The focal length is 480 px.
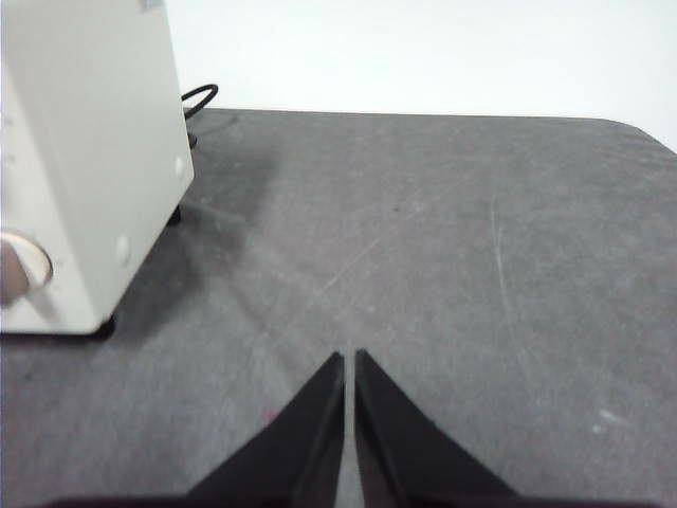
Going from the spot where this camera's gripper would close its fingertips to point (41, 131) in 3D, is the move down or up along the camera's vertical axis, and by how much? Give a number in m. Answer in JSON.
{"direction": "up", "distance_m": 0.083}

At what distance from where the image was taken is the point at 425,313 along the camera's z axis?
1.106 ft

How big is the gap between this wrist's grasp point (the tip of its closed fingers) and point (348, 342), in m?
0.19

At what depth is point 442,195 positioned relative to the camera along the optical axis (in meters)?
0.49

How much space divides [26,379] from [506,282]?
32.6 centimetres

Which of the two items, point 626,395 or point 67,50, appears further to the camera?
point 626,395

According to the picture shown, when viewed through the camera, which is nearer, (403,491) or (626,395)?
(403,491)

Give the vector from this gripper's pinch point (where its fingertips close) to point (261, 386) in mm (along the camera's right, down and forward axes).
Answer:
(-51, 49, 156)

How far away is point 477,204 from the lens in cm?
47.2

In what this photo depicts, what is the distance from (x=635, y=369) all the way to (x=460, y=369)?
0.361ft

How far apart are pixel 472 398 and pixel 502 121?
0.51 meters

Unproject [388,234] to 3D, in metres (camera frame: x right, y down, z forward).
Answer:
(0.037, -0.016, 0.421)

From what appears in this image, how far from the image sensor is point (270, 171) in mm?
518

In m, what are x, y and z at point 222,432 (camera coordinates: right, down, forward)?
(-0.066, 0.095, 0.253)

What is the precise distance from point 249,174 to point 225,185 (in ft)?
0.11

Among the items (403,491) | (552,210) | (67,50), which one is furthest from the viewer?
(552,210)

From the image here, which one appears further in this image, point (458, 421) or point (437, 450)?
point (458, 421)

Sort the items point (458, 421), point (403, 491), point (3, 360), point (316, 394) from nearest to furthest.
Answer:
point (403, 491) → point (316, 394) → point (458, 421) → point (3, 360)

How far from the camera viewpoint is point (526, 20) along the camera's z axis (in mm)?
618

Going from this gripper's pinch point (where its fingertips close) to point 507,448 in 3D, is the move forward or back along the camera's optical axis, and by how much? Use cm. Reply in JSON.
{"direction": "forward", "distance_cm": 12.9}

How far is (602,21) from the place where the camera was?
24.28 inches

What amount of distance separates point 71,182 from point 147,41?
0.14 meters

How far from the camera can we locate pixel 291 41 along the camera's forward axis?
2.095 ft

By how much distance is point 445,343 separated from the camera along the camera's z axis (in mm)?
314

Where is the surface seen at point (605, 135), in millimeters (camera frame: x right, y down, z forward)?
(350, -158, 649)

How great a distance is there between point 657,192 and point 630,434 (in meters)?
0.34

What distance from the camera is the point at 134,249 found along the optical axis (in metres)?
0.31
